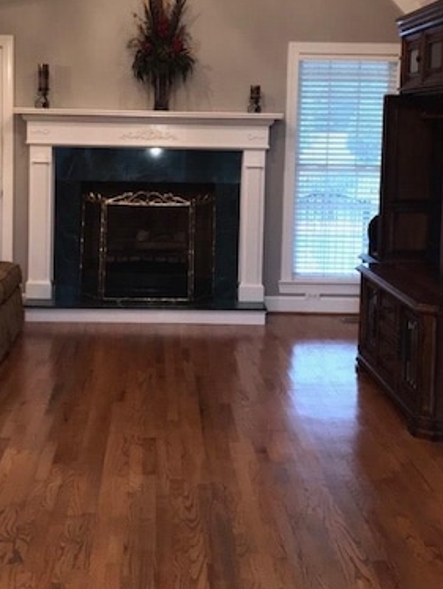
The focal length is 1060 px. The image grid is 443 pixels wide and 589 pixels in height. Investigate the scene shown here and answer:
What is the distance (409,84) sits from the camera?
649 cm

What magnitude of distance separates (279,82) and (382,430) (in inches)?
156

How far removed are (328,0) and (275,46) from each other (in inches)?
22.9

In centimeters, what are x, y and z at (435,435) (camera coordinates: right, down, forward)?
(111, 73, 559)

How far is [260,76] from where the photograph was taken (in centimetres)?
877

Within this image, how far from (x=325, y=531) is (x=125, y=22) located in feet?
18.1

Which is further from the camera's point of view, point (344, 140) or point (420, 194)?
point (344, 140)

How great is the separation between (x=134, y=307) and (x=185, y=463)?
363 cm

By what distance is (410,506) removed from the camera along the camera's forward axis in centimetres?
460

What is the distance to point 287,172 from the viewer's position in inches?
351

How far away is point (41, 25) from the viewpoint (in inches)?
338

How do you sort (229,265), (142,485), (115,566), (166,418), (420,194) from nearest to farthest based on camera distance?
1. (115,566)
2. (142,485)
3. (166,418)
4. (420,194)
5. (229,265)

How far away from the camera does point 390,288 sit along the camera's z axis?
20.1 ft

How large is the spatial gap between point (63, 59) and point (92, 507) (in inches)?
202

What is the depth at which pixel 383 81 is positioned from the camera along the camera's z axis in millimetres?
8921

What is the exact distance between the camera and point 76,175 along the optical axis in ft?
28.1

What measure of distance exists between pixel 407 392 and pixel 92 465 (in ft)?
6.31

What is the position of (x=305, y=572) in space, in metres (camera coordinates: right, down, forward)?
(0.30, 1.00, 3.89)

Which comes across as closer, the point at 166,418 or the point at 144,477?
the point at 144,477

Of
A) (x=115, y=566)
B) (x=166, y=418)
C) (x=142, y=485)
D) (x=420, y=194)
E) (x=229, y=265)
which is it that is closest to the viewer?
(x=115, y=566)

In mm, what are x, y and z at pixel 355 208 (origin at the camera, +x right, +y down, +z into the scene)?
(1144, -738, 9069)

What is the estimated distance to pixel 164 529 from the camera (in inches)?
166
